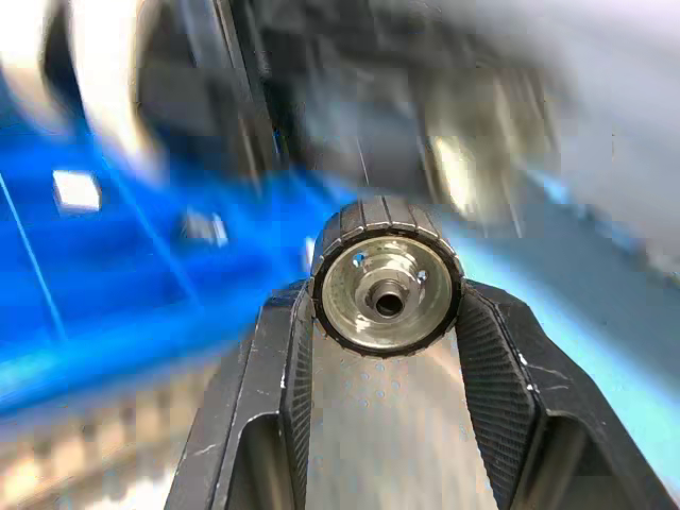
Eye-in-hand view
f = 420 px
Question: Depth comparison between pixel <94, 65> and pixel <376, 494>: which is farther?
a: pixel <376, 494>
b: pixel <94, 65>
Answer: a

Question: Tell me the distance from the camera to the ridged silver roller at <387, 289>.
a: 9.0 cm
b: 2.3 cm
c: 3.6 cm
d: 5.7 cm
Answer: a

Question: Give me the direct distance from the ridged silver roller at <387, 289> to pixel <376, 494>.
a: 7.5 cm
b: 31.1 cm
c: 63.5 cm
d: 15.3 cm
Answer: d

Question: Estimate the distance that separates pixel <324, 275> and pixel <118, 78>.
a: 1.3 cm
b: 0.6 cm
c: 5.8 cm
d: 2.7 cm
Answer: c

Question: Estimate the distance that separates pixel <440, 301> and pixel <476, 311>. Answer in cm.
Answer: 1.1 cm

